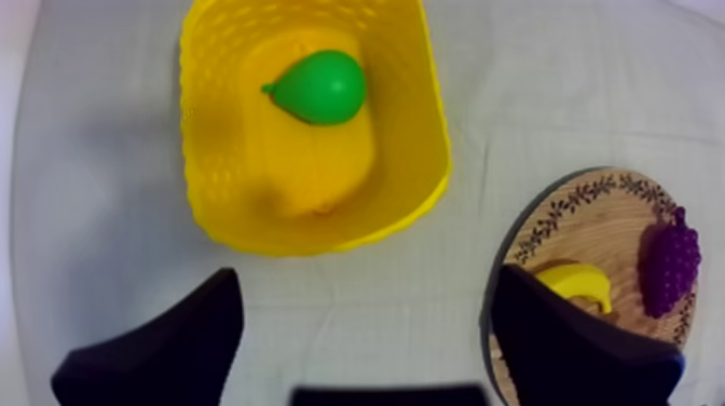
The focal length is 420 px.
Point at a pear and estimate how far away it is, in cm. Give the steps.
Location: (320, 86)
Edges: (299, 62), (342, 123)
Size in pixels = sqrt((342 - 299)^2 + (123 - 62)^2) = 75 px
Physical size ≈ 6.5 cm
Distance from the camera = focal length * physical size / size in pixels = 420 * 6.5 / 75 = 36.4 cm
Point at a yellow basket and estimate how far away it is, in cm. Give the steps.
Location: (426, 162)
Edges: (180, 128), (447, 128)
Size in pixels = 447 - 180 = 267 px
Physical size ≈ 19.4 cm
Distance from the camera = focal length * physical size / size in pixels = 420 * 19.4 / 267 = 30.5 cm
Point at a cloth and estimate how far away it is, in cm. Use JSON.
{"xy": [561, 97], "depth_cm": 43.5}
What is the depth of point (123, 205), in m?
0.390
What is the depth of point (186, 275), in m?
0.395
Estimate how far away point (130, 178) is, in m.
0.391
